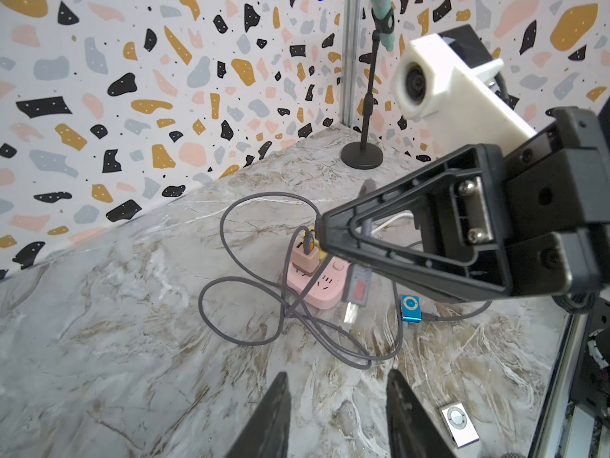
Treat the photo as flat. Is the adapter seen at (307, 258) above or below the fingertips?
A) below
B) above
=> B) above
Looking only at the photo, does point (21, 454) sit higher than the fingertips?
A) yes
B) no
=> B) no
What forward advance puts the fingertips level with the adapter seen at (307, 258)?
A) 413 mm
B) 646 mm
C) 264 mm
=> C) 264 mm
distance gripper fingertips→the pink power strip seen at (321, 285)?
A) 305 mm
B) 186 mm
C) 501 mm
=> A) 305 mm
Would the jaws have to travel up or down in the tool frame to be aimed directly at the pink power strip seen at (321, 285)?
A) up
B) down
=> B) down
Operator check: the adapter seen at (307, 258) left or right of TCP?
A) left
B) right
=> A) left
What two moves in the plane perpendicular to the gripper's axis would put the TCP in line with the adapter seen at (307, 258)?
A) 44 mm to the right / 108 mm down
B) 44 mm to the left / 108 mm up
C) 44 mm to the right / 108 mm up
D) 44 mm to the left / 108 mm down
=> D) 44 mm to the left / 108 mm down
